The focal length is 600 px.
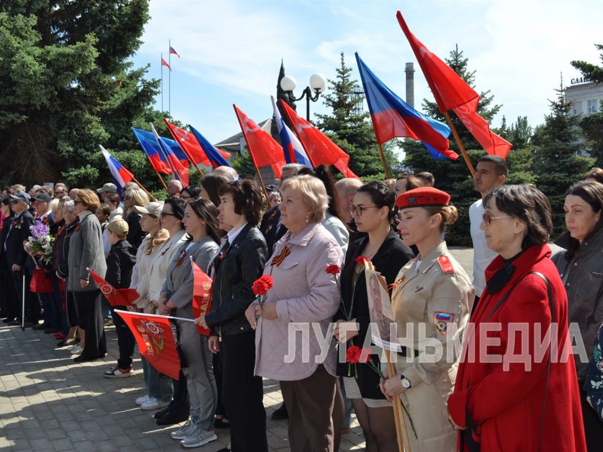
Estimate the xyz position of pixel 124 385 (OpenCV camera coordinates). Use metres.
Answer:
(-2.03, 1.83, 6.95)

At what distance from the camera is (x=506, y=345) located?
2.60 metres

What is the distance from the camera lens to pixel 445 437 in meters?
3.17

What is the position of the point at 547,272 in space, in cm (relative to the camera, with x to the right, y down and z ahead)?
(107, 20, 263)

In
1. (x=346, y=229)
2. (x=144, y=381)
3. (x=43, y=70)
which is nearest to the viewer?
(x=346, y=229)

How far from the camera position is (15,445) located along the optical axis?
207 inches

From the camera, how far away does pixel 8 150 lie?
23.7 meters

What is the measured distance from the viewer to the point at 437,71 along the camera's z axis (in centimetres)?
714

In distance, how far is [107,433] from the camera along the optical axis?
5486mm

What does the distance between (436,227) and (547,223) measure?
0.76 meters

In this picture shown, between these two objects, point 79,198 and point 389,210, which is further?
point 79,198

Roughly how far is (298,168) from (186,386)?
2.54 m

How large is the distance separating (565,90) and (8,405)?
25.5 metres

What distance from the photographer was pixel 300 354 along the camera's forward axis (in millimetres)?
3953

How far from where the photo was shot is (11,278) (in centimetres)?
1109

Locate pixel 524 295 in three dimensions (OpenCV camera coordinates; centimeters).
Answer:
(95, 30, 257)

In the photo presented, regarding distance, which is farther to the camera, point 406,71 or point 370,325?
point 406,71

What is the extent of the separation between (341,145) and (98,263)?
56.2 ft

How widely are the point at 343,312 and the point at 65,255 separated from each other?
5.85 meters

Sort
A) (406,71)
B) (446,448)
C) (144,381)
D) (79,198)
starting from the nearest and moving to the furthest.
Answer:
(446,448) < (144,381) < (79,198) < (406,71)

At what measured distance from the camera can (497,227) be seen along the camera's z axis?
2788 millimetres

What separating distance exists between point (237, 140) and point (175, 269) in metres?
66.0

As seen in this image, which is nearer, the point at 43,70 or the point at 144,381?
the point at 144,381
